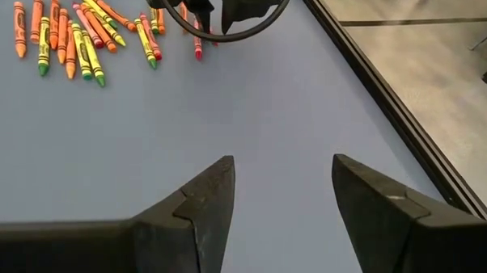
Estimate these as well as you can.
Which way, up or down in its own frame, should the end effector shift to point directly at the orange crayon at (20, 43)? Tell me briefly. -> It's up in the gripper's frame.
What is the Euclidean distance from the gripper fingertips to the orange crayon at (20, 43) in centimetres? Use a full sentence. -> Measured from the fingertips, the orange crayon at (20, 43) is 33.8 cm away.
